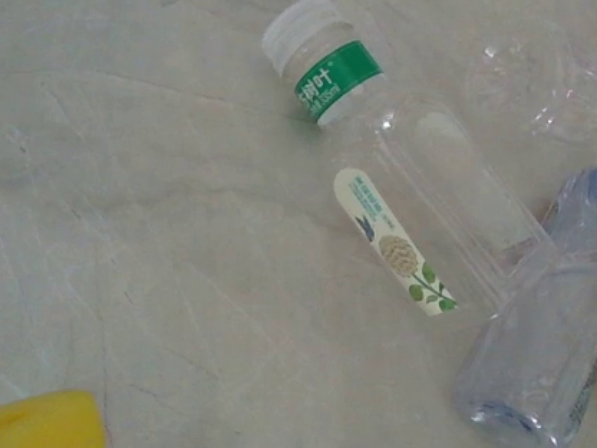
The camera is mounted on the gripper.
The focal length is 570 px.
To approach the blue-cap bottle at (557, 306) from the side facing the green-label bottle at (386, 170), do I come in from the right or left, in the camera view?
Answer:
left
Sorting detections by x descending, would the blue-cap bottle at (557, 306) come after or before an object sitting exactly at the image centre?
Answer:
before
